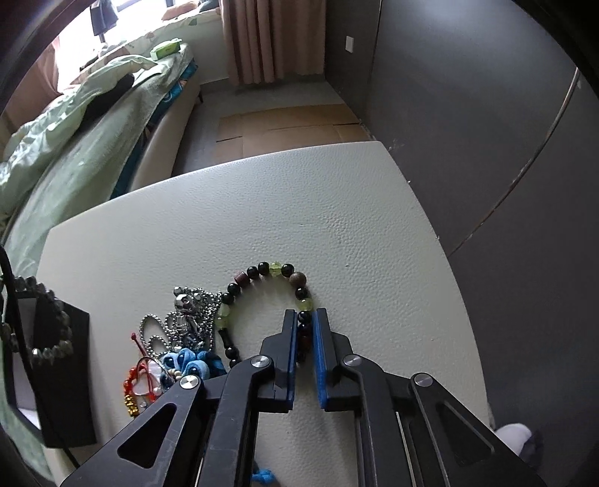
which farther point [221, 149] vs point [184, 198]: Point [221, 149]
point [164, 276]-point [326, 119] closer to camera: Point [164, 276]
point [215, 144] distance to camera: 0.89 meters
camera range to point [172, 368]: 0.10 meters
